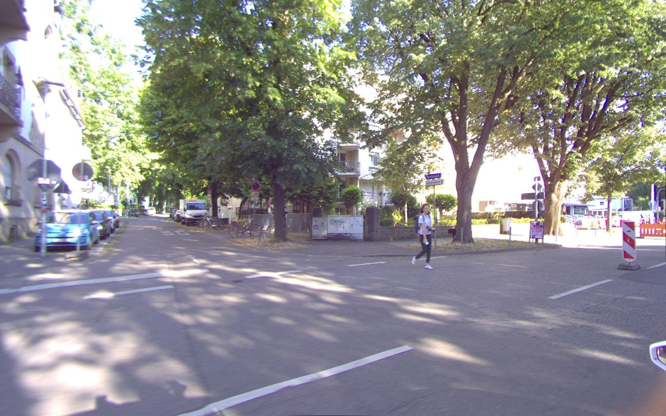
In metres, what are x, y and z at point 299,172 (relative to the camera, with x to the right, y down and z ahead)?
(-1.49, -1.53, 14.07)

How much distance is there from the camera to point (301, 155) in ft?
45.9

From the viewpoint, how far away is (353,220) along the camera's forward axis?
53.5 ft

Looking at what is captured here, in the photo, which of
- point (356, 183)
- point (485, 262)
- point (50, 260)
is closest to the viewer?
point (485, 262)

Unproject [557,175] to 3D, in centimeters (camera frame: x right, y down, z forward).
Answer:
(1388, -213, 2138)

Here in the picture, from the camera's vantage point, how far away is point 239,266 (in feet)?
29.3

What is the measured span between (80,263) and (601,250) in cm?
1732

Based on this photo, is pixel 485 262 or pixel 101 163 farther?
pixel 101 163

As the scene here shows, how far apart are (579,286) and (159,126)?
2586 cm

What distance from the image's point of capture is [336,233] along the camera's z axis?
1646 centimetres

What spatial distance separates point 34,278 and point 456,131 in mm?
15653

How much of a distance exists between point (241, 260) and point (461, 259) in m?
6.46

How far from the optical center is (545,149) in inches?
920

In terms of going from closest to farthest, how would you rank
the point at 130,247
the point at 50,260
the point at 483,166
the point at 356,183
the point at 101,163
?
the point at 50,260 → the point at 130,247 → the point at 356,183 → the point at 101,163 → the point at 483,166

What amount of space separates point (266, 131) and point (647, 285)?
482 inches

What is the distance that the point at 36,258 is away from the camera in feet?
34.5

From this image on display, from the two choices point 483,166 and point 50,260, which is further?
point 483,166

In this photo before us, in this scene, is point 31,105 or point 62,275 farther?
point 31,105

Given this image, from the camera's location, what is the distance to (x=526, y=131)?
2365cm

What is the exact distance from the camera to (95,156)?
4577 centimetres

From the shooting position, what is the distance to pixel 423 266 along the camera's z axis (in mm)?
8883

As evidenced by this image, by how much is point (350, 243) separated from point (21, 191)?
1617 centimetres

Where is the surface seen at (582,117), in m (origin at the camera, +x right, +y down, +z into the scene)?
(16.07, -5.80, 22.20)
